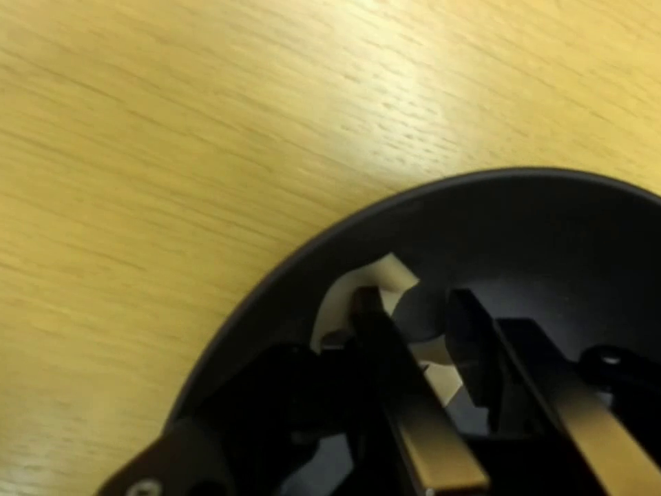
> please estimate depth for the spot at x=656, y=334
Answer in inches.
approximately 6.7 in
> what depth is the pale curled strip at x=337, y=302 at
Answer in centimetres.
approximately 16.2 cm
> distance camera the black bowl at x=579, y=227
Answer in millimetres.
approximately 155 mm
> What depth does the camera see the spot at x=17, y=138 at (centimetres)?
approximately 14.7 cm
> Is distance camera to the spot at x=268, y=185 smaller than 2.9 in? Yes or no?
no
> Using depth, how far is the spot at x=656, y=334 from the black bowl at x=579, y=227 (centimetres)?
approximately 5.0 cm
